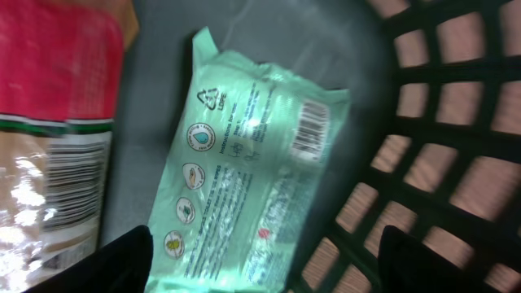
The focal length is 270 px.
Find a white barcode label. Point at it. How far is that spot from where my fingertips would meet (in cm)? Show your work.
Where the fingertips would meet: pixel (258, 241), depth ~ 9.5 cm
White barcode label: pixel (78, 151), depth ~ 10.0 cm
Forward = object depth - fingertip depth = 10.0 - 9.5 = 0.5 cm
Right of the fingertips ~ -6.9 cm
Down from the fingertips ~ -3.2 cm
Distance = sqrt(forward**2 + right**2 + down**2) = sqrt(0.5**2 + (-6.9)**2 + (-3.2)**2) = 7.6 cm
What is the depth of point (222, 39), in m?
0.129
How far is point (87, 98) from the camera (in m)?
0.098
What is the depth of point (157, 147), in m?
0.133
